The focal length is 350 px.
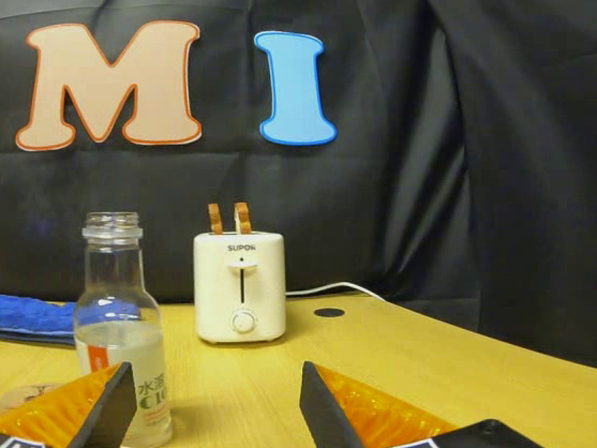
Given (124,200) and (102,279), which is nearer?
(102,279)

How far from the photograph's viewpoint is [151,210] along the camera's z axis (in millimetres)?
625

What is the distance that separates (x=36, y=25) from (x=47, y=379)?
82.1 cm

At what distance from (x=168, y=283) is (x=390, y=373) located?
485 mm

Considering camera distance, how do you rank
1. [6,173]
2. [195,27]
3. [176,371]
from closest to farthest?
[176,371] → [6,173] → [195,27]

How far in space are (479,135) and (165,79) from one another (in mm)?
771

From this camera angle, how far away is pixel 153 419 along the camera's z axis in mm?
197

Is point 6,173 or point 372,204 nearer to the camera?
point 6,173

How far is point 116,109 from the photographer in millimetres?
575

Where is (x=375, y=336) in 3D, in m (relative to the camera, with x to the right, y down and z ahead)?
(0.130, 0.199, 0.510)

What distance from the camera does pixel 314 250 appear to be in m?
0.75

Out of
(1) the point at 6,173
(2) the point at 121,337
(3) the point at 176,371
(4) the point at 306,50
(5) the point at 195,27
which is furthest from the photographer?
(4) the point at 306,50

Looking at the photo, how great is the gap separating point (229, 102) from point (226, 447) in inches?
26.91

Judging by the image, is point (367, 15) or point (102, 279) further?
point (367, 15)

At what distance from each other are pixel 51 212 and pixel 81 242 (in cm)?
9.6

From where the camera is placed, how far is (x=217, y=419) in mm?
259

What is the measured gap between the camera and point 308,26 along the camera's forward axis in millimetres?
748

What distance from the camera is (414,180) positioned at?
80.9 centimetres

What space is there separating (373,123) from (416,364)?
625 mm

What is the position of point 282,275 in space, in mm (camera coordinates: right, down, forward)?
(-22, 86, 490)

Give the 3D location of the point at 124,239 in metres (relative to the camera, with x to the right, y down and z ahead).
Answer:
(-0.113, 0.012, 0.201)

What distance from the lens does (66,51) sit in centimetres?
51.6

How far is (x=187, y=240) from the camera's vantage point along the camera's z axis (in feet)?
2.16
